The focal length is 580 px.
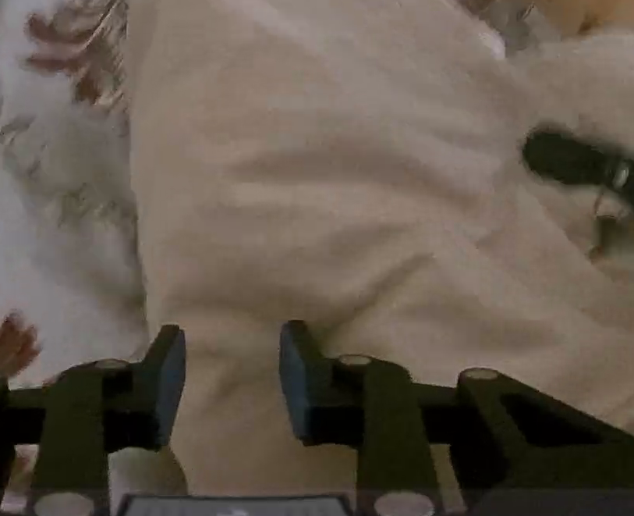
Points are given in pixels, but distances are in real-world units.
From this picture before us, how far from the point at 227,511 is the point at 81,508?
0.017 m

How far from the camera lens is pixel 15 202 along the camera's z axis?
27.4 centimetres

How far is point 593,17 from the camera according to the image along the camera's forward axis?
0.560m

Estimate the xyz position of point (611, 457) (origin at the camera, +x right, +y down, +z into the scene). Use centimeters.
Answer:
(4.2, 2.8, 7.0)

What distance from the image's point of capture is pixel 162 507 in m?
0.062

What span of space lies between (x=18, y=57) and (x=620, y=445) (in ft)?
1.253

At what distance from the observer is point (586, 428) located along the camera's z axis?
8.2 cm

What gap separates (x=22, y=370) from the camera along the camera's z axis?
21.5 centimetres

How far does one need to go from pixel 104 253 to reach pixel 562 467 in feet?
0.835

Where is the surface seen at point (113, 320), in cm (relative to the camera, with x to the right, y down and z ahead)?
(-9.1, 2.9, 25.1)

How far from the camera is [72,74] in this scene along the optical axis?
1.130ft

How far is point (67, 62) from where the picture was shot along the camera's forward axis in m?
0.348

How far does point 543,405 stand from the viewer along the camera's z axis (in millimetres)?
89

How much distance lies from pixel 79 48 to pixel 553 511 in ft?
1.292

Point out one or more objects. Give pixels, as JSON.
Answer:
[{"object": "large cream garment", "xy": [331, 158]}]
